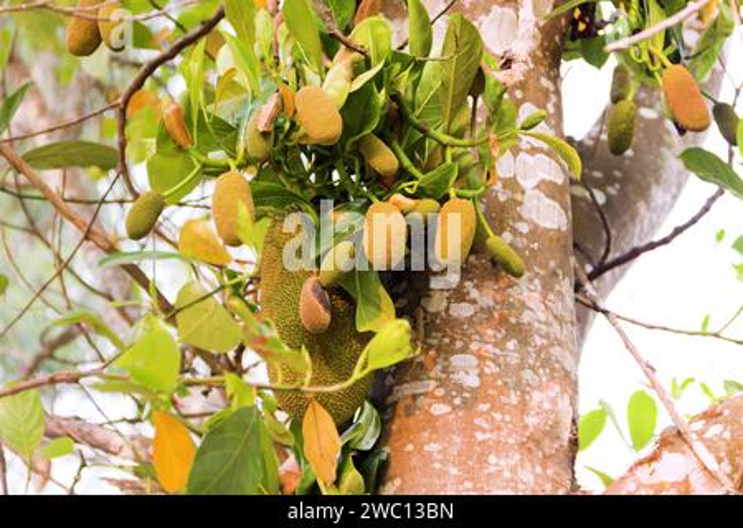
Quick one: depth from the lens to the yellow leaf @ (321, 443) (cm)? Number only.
231
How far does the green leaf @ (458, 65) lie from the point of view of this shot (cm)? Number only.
239
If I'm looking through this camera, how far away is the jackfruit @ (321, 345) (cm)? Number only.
243
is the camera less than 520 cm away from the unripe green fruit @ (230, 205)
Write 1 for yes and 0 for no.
1
